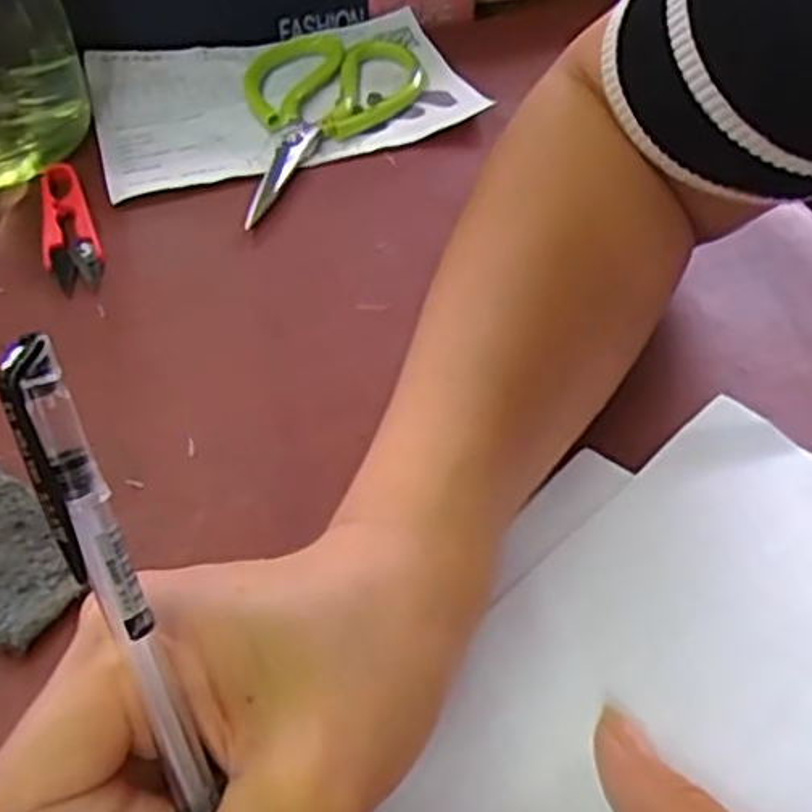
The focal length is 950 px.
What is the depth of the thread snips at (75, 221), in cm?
46.4
